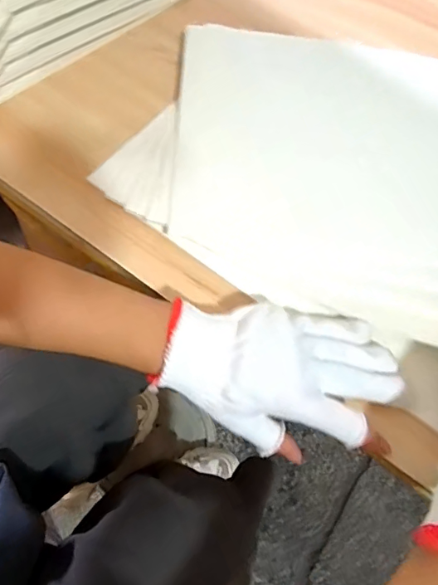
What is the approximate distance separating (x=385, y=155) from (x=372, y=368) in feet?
0.727

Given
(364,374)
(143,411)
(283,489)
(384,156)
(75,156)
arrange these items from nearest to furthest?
(364,374), (75,156), (384,156), (143,411), (283,489)

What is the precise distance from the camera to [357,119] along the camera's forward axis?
478 mm

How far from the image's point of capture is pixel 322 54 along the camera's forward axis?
49.3 cm

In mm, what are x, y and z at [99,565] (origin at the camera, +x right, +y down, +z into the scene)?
(-103, 225, 392)

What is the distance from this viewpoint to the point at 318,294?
39.4cm

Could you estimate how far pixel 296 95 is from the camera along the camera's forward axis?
1.544ft

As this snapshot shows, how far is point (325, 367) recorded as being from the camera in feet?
1.156

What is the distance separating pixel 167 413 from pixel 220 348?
25.71 inches

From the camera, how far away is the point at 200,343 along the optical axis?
325 millimetres

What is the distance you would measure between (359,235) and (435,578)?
25.3 centimetres

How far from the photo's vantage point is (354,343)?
370mm

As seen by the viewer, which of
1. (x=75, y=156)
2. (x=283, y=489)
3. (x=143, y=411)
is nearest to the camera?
(x=75, y=156)

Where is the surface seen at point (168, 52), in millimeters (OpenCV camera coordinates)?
(-59, -273, 504)

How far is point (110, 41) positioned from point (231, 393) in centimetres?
40.7

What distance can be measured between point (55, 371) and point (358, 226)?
0.309 meters

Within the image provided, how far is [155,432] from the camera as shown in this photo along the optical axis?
0.926 m

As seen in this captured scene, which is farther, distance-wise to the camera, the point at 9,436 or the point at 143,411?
the point at 143,411

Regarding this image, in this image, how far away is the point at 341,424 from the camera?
340 mm

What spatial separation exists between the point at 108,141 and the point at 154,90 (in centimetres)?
8.7

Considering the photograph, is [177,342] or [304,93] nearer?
[177,342]

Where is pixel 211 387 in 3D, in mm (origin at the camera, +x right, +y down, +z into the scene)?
(-7, 64, 324)

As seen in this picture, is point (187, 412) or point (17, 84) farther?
point (187, 412)
